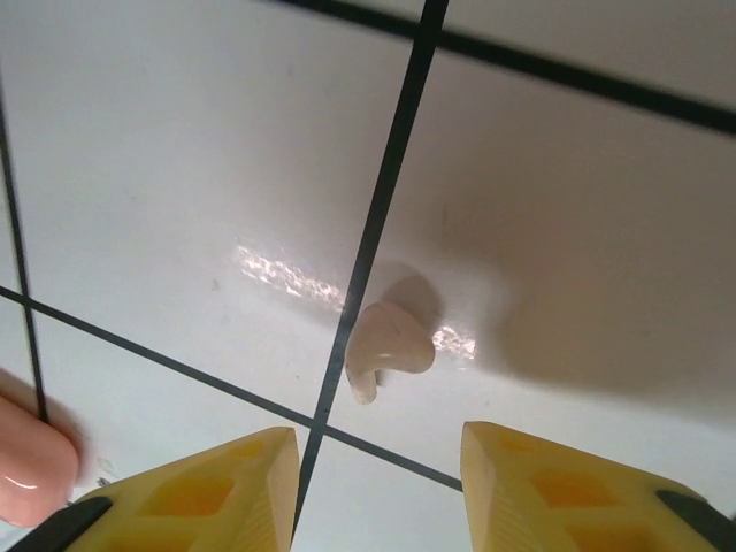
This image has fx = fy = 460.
> Relative to the gripper, where exactly is the pink pod: left/right, above/below, ahead/behind?
A: left 11.4 cm, down 5.1 cm and forward 4.2 cm
B: left 11.4 cm, up 5.1 cm and forward 4.2 cm
C: right 11.4 cm, up 5.1 cm and forward 4.2 cm
D: right 11.4 cm, down 5.1 cm and forward 4.2 cm
A
